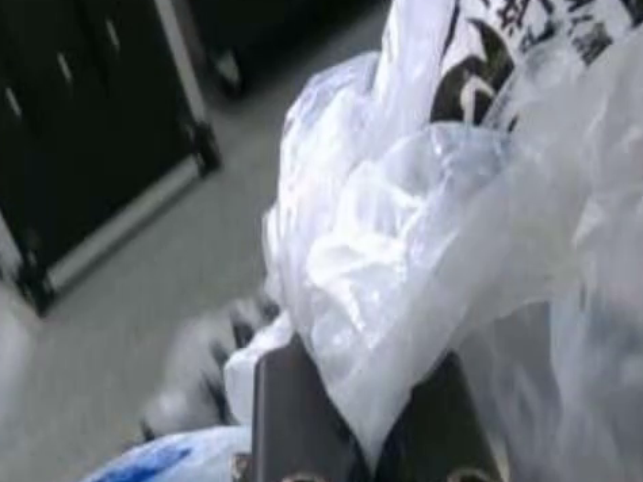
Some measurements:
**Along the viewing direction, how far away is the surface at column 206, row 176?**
1.38 m or so.

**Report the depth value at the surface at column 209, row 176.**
Estimated at 1.37 m.

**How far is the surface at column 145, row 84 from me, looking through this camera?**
That's 1.26 m.

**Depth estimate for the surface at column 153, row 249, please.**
The surface at column 153, row 249 sits about 1.24 m away.

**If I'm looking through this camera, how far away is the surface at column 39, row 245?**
About 1.19 m from the camera.

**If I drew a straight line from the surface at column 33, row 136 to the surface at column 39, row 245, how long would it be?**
That's roughly 0.15 m.

